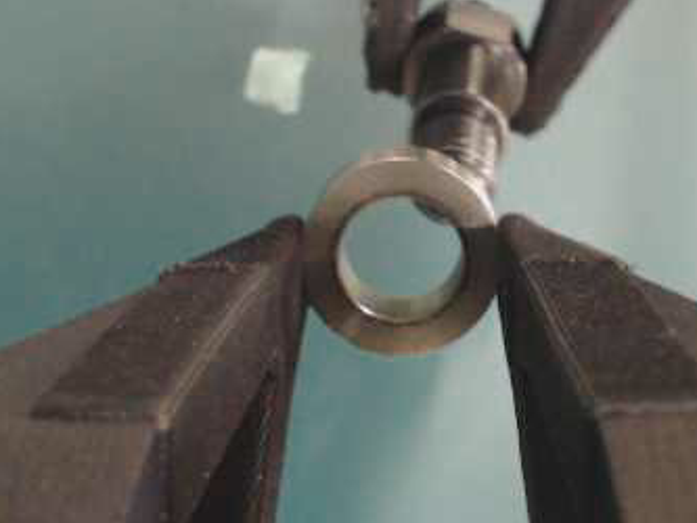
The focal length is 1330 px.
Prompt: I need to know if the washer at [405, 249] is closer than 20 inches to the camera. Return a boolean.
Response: true

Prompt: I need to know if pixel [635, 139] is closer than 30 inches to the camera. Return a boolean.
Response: true

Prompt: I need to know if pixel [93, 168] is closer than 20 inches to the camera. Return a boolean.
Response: true

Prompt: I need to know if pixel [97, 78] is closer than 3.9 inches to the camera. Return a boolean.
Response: false

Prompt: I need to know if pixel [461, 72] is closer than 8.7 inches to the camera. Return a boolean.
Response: true

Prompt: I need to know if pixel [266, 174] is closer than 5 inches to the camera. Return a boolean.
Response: false

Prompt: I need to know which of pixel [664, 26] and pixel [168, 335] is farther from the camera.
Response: pixel [664, 26]

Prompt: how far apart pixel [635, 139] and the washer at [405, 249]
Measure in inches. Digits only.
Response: 2.4

